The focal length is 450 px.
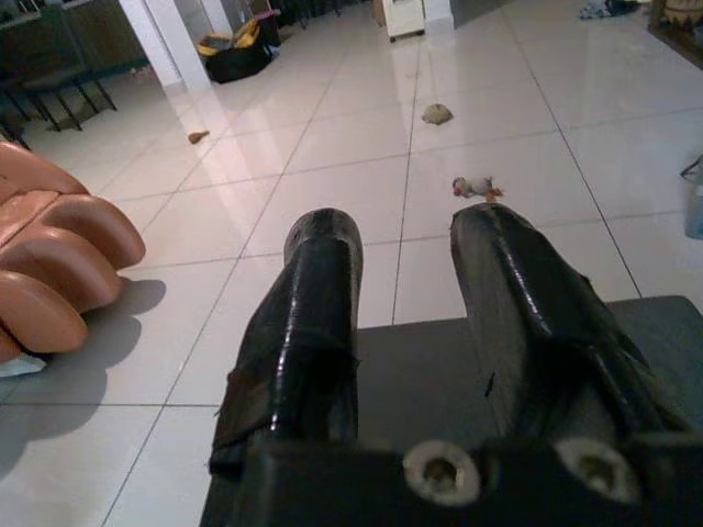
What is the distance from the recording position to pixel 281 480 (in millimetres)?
66

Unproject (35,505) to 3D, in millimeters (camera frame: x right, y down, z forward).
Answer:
(-678, 530, 976)

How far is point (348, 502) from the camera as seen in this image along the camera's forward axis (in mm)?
64

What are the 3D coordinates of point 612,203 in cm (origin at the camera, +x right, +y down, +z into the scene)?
(70.8, -15.3, 119.9)

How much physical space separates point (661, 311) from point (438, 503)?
627mm

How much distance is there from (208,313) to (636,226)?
46.06 inches

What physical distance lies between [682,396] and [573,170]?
3.367ft

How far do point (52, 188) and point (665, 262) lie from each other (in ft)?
5.756

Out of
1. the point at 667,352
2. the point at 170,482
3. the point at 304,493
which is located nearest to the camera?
the point at 304,493

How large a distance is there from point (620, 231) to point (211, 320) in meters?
1.111

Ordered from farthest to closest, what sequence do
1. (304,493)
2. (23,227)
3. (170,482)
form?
(23,227), (170,482), (304,493)

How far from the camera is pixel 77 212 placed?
1.359 meters

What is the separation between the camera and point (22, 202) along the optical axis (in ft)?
4.658

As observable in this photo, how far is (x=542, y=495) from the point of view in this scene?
6.3 cm

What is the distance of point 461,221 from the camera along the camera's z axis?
0.099 metres

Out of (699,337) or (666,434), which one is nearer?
(666,434)

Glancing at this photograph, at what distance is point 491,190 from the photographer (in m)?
1.387

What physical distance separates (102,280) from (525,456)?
1.446 m

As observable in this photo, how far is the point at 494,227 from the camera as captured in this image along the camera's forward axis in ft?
0.273

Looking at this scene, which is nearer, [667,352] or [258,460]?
[258,460]

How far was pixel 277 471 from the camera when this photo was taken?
6.7 centimetres

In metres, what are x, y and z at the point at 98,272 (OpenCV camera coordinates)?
(-0.726, 0.036, 1.293)

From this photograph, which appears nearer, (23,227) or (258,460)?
(258,460)
